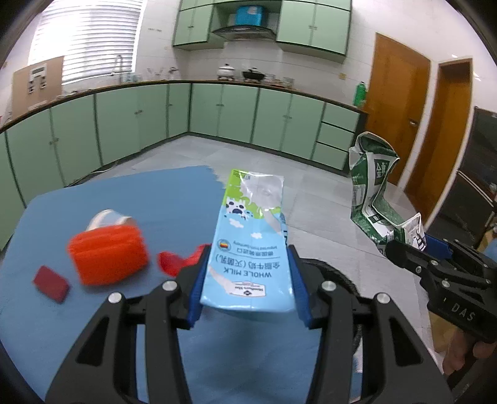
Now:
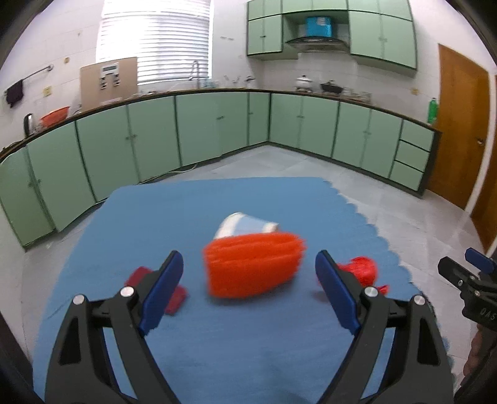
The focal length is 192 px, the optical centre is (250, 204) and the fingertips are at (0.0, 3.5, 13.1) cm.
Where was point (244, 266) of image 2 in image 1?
[89, 256]
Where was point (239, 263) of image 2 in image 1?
[86, 254]
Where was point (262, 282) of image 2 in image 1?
[111, 270]
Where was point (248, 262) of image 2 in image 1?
[92, 253]
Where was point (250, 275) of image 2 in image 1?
[97, 264]
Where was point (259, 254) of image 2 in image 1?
[100, 245]
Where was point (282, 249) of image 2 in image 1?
[117, 239]
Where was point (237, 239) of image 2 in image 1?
[86, 232]
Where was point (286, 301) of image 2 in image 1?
[138, 287]
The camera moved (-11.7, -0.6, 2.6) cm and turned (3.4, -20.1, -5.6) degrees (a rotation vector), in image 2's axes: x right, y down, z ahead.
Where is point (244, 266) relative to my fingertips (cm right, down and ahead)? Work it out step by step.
Same point in image 1: (89, 256)
Lens distortion: too large to triangulate
Depth by eye: about 17.5 cm
Right of the camera: about -0.6 cm
Down from the camera: about 5.9 cm
From the fingertips = (right, down, depth) - fingertips = (-0.6, 5.9, 17.5) - (0.0, 3.5, 13.1) = (-0.6, 2.4, 4.4) cm
Is that point where the fingertips would close? no
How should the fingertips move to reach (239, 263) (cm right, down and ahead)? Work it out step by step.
Same point in image 1: (86, 254)
Lens distortion: too large to triangulate
Depth by eye: about 17.6 cm
Right of the camera: about -1.1 cm
Down from the camera: about 5.7 cm
From the fingertips = (right, down, depth) - fingertips = (-1.1, 5.7, 17.6) - (0.0, 3.5, 13.1) = (-1.1, 2.2, 4.5) cm
Is that point where the fingertips would close? no
